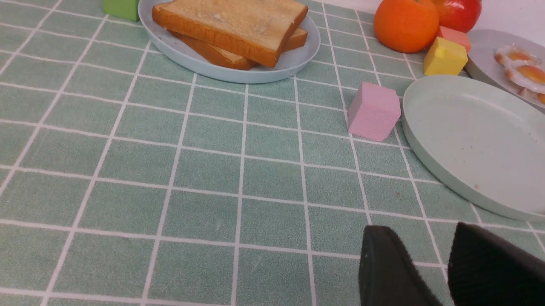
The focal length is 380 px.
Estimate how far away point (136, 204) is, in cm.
24.1
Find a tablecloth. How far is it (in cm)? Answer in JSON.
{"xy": [170, 170], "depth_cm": 26.6}
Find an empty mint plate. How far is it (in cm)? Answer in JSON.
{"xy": [477, 140], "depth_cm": 37.1}
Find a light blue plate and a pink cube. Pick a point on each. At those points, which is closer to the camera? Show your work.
Light blue plate: at (293, 64), depth ≈ 38.8 cm
Pink cube: at (374, 111), depth ≈ 32.2 cm
Comparison: 32.2 < 38.8
Answer: pink cube
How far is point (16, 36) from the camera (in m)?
0.33
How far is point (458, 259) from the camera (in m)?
0.11
